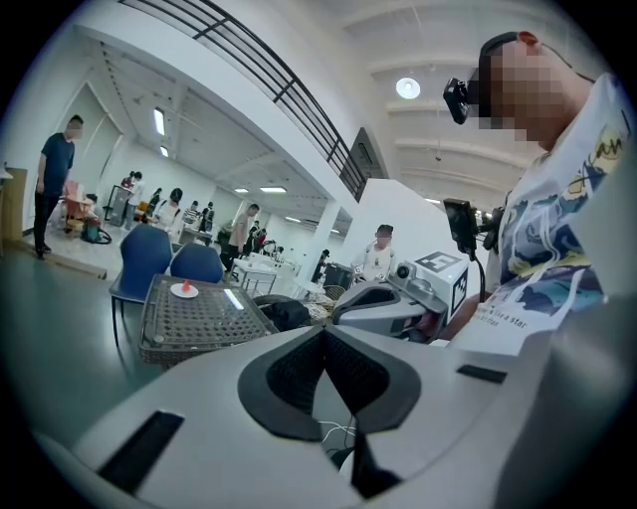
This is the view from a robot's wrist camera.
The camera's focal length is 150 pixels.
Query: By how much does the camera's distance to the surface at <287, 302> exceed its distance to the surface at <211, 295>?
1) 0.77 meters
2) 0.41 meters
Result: 2)
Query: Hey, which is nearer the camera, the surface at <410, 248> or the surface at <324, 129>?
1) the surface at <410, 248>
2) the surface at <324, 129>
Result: 2)
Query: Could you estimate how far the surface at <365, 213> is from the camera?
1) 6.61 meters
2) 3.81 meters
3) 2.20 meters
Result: 2)
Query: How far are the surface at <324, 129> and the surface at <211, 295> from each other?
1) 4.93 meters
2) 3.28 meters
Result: 2)
